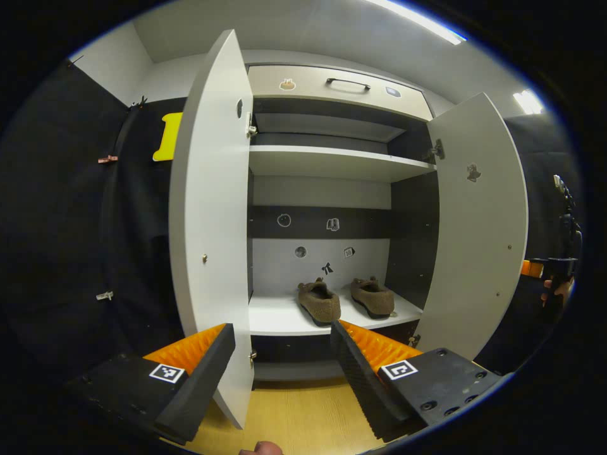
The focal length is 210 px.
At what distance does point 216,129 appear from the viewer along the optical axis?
0.173 meters

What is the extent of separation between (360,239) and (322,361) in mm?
484

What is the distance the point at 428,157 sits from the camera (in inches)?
18.85

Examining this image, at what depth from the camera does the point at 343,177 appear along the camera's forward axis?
0.658 metres

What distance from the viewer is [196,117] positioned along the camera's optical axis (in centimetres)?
12.2

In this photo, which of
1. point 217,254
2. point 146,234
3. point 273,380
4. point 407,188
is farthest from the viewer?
point 146,234

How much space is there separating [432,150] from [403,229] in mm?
313

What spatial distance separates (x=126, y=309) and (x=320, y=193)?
3.534ft

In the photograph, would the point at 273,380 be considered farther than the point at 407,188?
No

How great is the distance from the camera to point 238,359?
0.245m

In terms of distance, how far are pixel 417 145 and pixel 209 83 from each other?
24.34 inches

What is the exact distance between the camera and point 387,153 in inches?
28.20

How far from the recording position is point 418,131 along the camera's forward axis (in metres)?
0.501

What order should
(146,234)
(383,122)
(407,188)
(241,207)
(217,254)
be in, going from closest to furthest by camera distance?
(217,254), (241,207), (383,122), (407,188), (146,234)

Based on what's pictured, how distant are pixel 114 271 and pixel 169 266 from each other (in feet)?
0.993

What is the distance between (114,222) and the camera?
2.062 ft

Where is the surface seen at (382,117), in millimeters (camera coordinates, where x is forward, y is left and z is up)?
(475, -241, 361)

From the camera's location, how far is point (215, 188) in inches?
7.43

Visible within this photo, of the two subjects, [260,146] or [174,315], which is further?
[174,315]

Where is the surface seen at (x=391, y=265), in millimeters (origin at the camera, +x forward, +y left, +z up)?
(681, -327, -153)

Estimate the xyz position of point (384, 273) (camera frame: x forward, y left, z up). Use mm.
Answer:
(717, -314, -196)

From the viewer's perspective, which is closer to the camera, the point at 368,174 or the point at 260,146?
the point at 260,146

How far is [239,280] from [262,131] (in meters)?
0.586
